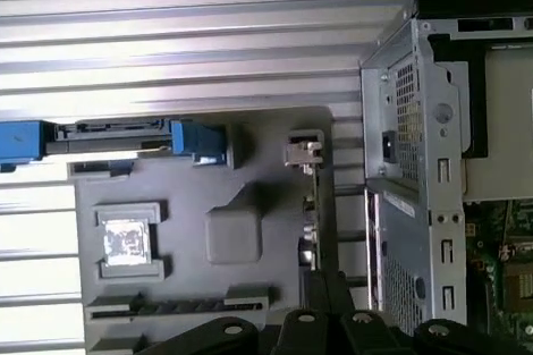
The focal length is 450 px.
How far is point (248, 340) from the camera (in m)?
0.10
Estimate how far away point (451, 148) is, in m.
0.21
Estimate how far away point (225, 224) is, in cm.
23.5
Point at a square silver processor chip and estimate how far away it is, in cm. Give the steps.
Location: (127, 243)
Endpoints: (105, 244), (150, 240)
Size in pixels = √((150 − 105)² + (244 − 240)²) = 45 px
Real size ≈ 3.6 cm
Distance from the camera = focal length × real size ÷ size in pixels = 450 × 3.6 ÷ 45 = 36.0 cm
